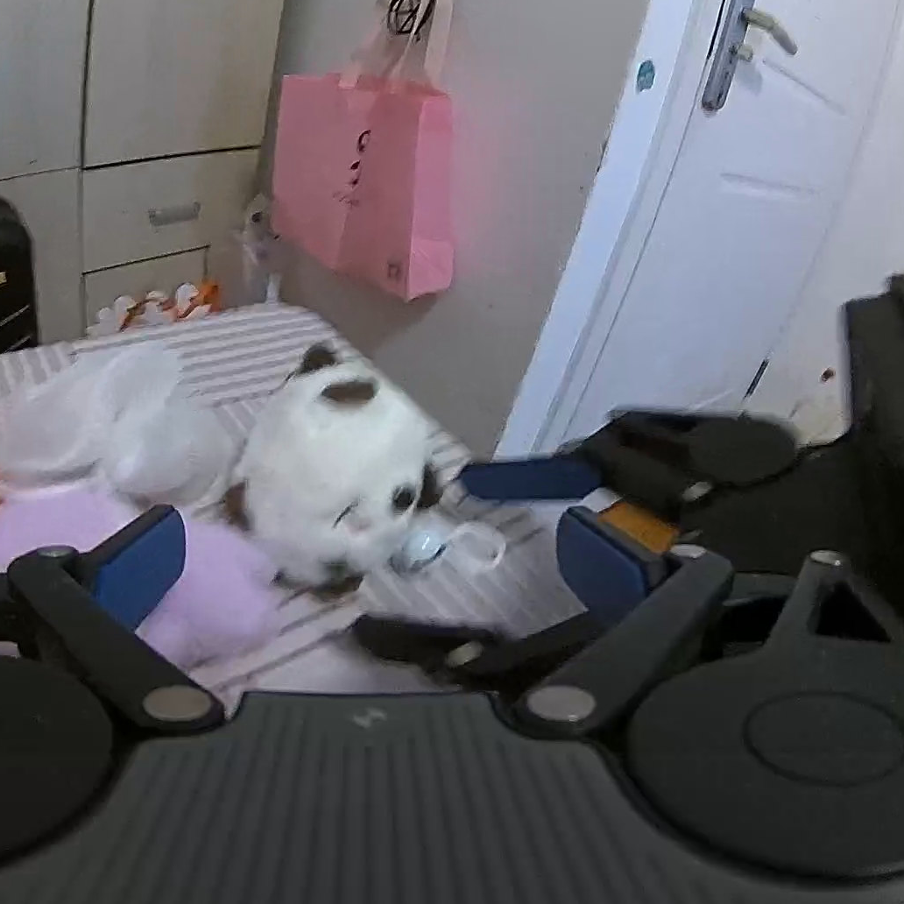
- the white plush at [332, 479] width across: 6.5cm.
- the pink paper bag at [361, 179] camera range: 85.3cm.
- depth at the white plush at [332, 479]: 20.7cm.
